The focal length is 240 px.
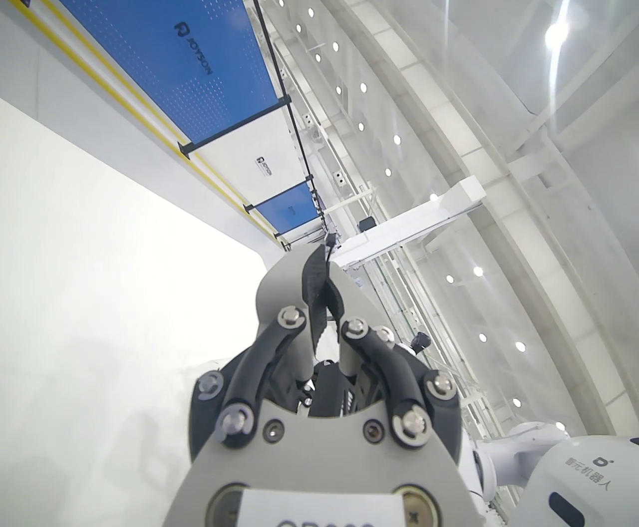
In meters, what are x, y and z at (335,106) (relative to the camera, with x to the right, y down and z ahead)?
(0.254, -4.075, 6.084)

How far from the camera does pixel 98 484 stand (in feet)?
0.575

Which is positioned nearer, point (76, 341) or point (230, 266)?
point (76, 341)

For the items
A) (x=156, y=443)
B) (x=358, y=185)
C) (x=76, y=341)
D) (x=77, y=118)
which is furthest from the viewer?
(x=358, y=185)

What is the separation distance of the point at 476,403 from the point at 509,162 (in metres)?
5.240

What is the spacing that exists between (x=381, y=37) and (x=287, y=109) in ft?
10.522

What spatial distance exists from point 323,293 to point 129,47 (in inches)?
83.42

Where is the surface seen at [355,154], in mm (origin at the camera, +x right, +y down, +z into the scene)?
(779, -2774, 6059)

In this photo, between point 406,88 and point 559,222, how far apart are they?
3.316 meters

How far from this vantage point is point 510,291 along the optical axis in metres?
4.082

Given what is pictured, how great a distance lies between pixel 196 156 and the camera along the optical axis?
259.6 centimetres

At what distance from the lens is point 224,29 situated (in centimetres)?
139.5

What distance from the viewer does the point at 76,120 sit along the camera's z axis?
1279mm

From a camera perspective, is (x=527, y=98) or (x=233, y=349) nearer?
(x=233, y=349)

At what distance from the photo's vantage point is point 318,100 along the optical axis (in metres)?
5.982

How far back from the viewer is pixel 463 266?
4.920 m

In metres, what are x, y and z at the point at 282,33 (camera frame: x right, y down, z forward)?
(-1.136, -6.011, 5.897)

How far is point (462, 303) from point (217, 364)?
610.8 cm

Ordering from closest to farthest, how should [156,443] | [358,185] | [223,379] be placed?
1. [223,379]
2. [156,443]
3. [358,185]

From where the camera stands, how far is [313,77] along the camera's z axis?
19.632 ft

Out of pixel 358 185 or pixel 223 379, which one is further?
pixel 358 185

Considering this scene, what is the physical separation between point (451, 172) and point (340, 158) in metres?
2.915

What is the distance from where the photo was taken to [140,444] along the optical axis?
0.743ft
